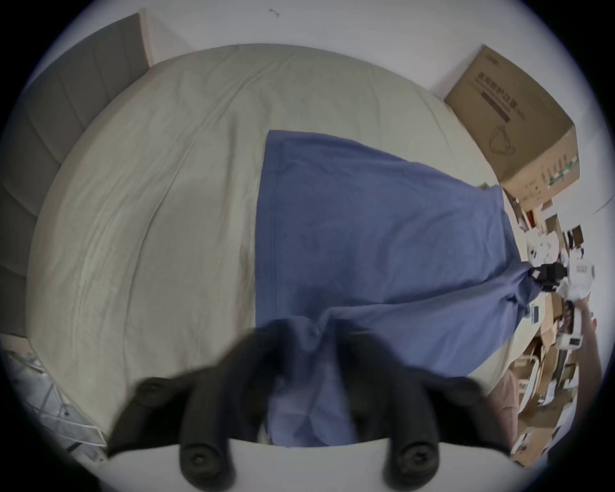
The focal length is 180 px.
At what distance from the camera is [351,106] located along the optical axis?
27.9 cm

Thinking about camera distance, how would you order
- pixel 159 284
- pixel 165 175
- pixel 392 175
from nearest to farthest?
1. pixel 159 284
2. pixel 165 175
3. pixel 392 175

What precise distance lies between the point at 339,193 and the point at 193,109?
11.40 inches

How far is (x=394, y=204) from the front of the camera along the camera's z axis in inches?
8.40

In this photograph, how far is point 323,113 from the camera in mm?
251

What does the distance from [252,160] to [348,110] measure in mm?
219

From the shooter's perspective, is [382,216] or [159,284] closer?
[159,284]

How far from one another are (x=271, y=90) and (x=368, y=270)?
1.161 ft

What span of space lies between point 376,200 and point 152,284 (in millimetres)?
265

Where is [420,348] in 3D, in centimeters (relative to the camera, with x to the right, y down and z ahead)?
(12.7, 11.6, 15.9)

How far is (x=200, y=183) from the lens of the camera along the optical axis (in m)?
0.175

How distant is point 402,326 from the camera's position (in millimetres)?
166

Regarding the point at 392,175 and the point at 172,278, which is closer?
the point at 172,278

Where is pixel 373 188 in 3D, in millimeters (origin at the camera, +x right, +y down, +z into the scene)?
(83, -74, 214)

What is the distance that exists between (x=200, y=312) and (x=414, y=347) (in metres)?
0.222

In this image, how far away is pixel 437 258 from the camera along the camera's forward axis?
20.3 centimetres

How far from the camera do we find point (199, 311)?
13.8cm

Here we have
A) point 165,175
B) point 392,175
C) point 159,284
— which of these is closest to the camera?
point 159,284

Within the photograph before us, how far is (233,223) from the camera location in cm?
16.8

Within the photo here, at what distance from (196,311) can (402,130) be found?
1.445ft

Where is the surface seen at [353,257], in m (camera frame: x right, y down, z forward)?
(0.046, 0.010, 0.179)

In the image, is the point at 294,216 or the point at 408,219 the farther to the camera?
the point at 408,219

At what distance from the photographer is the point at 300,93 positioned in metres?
0.264
